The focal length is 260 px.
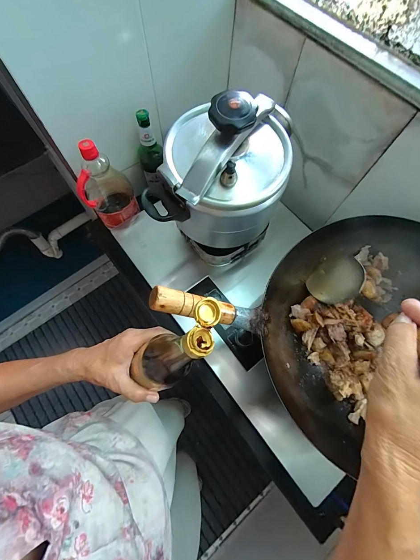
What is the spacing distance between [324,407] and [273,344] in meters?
0.139

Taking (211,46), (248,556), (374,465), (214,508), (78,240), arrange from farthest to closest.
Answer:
(78,240), (214,508), (248,556), (211,46), (374,465)

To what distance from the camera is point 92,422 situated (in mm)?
407

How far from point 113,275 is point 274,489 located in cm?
123.2

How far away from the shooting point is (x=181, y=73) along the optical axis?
71.5 cm

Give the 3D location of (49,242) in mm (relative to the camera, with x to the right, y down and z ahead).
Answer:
(-801, -191, 1285)

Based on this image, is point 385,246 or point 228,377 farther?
point 228,377

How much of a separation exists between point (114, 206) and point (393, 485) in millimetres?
684

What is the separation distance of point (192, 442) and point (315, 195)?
1191mm

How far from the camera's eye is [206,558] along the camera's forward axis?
1032 mm

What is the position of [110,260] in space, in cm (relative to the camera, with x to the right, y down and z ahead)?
(-54.0, -11.1, 140.1)

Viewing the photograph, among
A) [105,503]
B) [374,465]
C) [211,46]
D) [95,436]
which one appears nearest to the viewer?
[374,465]

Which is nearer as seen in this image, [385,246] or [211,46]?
[385,246]

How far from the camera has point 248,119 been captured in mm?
376

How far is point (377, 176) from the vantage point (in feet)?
1.796

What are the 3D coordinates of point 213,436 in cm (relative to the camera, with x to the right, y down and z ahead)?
(1.6, 73.2, 123.8)

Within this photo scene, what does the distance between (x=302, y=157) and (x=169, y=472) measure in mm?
740

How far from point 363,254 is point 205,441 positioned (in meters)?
1.125

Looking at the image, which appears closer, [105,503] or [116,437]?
[105,503]

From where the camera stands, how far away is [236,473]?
46.13 inches

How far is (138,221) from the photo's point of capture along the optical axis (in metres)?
0.732

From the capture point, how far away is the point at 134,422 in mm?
447

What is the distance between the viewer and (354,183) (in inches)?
23.39
